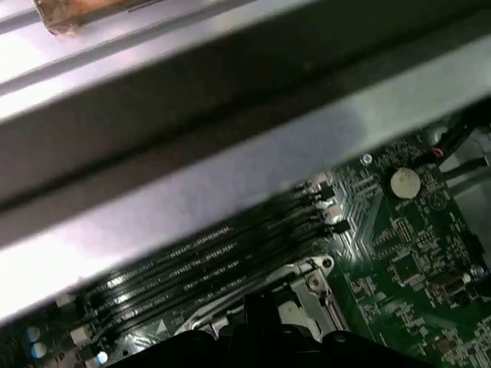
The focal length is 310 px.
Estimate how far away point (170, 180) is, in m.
0.032
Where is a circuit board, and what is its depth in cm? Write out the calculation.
Location: (404, 248)
Edge pixels: (337, 299), (474, 240)
Apparent span = sqrt((474 - 337)**2 + (299 - 240)**2) = 149 px
Actual span ~ 9.7 cm
Depth = focal length * actual span / apparent span = 310 * 9.7 / 149 = 20.2 cm
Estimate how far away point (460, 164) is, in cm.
21.7
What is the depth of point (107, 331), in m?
0.163
